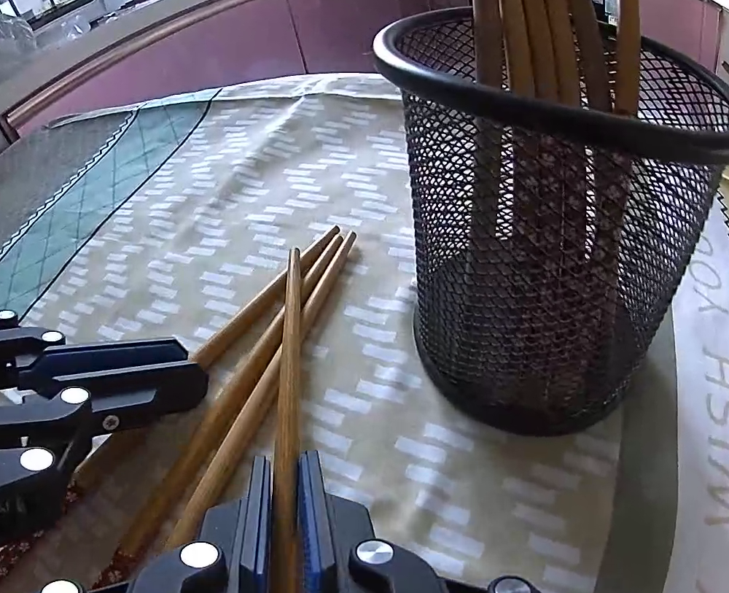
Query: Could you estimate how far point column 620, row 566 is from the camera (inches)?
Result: 3.6 inches
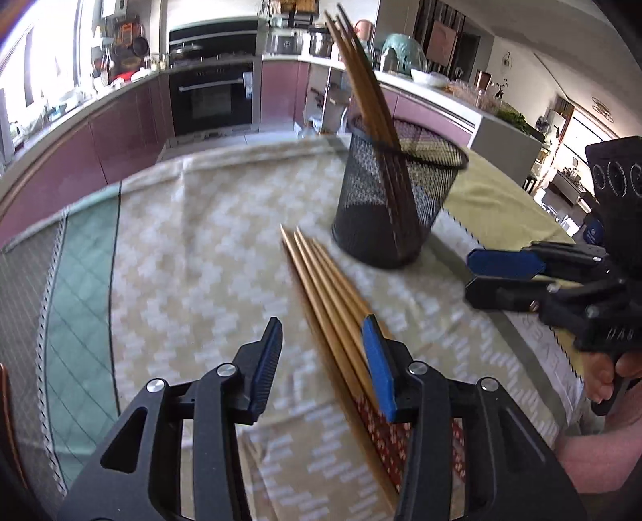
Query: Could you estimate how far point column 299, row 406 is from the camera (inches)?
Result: 4.6 inches
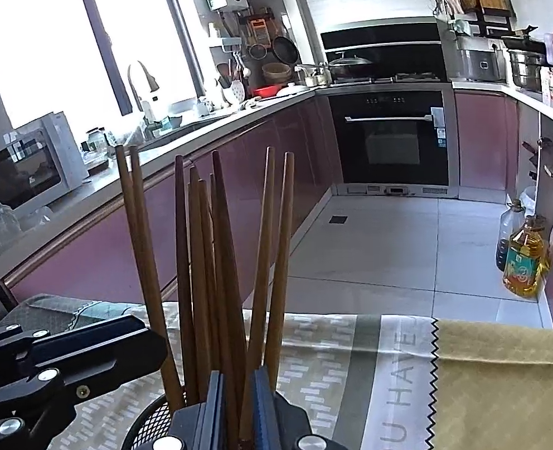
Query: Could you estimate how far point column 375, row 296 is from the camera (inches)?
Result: 56.8 inches
